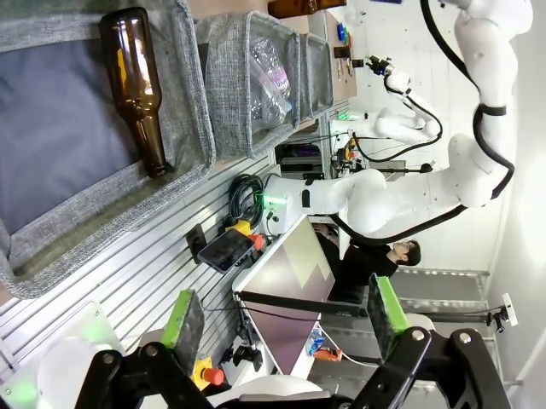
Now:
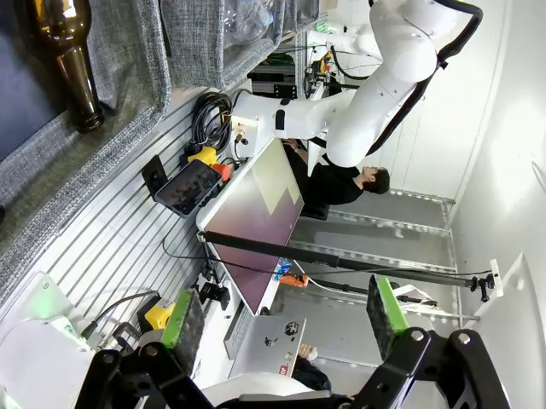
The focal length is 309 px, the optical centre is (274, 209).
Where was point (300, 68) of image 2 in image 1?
[326, 156]
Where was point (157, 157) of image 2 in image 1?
[199, 225]
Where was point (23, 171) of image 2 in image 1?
[106, 196]
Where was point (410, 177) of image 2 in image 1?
[443, 255]
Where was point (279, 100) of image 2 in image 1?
[304, 181]
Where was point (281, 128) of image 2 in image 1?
[308, 205]
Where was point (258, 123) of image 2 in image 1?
[287, 201]
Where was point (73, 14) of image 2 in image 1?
[151, 93]
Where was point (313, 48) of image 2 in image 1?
[336, 136]
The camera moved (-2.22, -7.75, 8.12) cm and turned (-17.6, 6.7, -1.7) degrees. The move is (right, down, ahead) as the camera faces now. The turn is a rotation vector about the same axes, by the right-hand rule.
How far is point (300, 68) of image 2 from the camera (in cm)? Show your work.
Match in image 1: (326, 156)
Lens distortion: too large to triangulate
Depth ≈ 174.1 cm
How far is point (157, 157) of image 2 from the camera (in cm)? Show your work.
Match in image 1: (199, 225)
Lens distortion: too large to triangulate
Depth ≈ 58.6 cm
